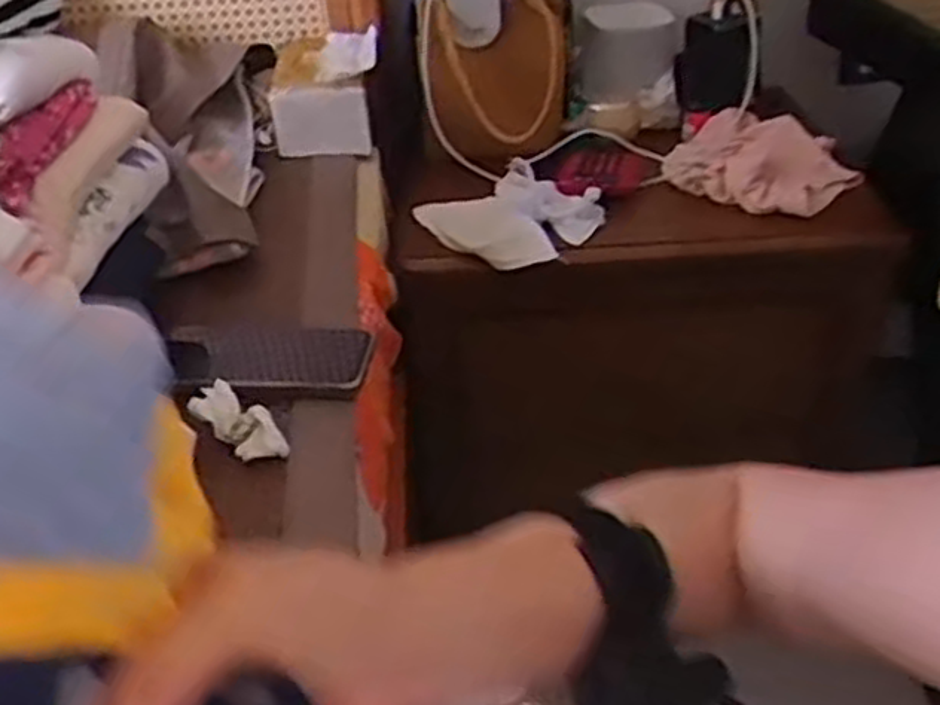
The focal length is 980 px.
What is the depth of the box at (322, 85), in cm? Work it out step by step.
Edge pixels: (327, 33), (327, 155)
True size ≈ 13.0 cm
Apparent size = 155 - 33 = 122 px
Depth = focal length · true size / apparent size = 980 · 13.0 / 122 = 104.4 cm
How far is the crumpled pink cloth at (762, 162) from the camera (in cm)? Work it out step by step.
Edge pixels: (689, 138), (850, 189)
True size ≈ 17.4 cm
Apparent size = √((850 - 689)² + (189 - 138)²) = 169 px
Depth = focal length · true size / apparent size = 980 · 17.4 / 169 = 100.9 cm
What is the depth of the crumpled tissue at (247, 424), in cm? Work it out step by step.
Edge pixels: (206, 387), (284, 459)
True size ≈ 7.0 cm
Apparent size = √((284 - 206)² + (459 - 387)²) = 106 px
Depth = focal length · true size / apparent size = 980 · 7.0 / 106 = 64.7 cm
